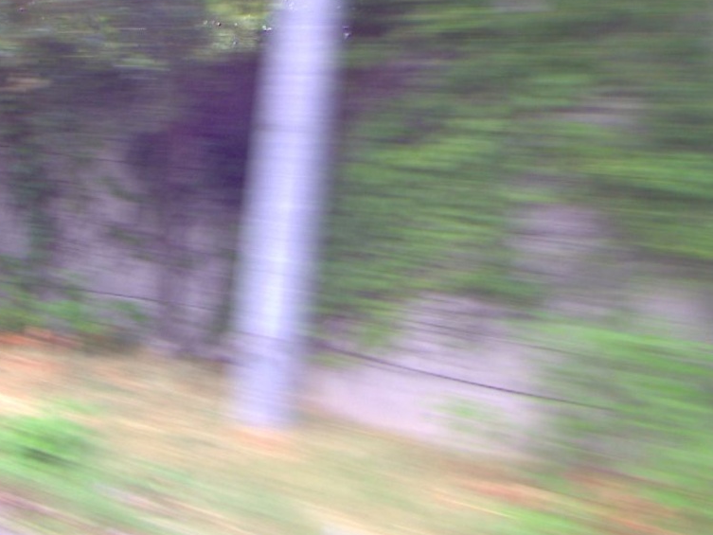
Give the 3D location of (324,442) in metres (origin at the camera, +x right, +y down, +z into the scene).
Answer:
(-0.22, 1.13, 6.27)

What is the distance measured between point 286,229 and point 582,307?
202 cm

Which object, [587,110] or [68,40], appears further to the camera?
[68,40]

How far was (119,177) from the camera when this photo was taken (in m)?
10.7

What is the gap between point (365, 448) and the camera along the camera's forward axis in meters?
6.11

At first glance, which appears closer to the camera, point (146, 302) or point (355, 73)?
point (355, 73)

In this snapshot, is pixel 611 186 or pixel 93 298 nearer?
pixel 611 186

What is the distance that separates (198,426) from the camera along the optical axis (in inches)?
241

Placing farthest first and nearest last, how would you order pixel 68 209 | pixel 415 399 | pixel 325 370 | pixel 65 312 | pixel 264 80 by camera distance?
pixel 68 209 → pixel 264 80 → pixel 65 312 → pixel 325 370 → pixel 415 399

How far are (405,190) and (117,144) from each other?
4903 mm

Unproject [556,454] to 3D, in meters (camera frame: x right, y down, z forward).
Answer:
(1.21, 1.10, 5.95)

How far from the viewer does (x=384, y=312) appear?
7.21 metres

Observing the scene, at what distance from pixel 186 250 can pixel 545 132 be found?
17.2 ft

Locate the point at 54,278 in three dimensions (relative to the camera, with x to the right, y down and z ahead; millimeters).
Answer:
(-3545, 128, 10614)

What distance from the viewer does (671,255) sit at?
6.30 metres

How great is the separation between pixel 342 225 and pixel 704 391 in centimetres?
298

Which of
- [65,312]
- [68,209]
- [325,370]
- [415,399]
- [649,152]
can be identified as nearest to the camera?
[649,152]

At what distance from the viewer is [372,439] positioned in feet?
21.1

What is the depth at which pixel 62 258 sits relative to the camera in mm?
10648

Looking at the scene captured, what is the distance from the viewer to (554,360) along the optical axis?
5.73 m

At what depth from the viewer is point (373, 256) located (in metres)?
7.45

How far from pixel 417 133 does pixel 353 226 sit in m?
0.94

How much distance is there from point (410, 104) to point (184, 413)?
2758 millimetres
